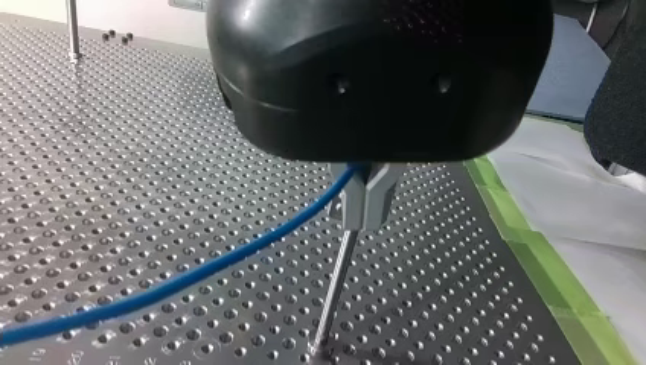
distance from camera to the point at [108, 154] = 18 in
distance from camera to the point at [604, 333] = 15 in
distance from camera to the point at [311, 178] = 19 in
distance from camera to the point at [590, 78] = 41 in
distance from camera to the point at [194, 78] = 27 in
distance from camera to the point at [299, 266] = 14 in
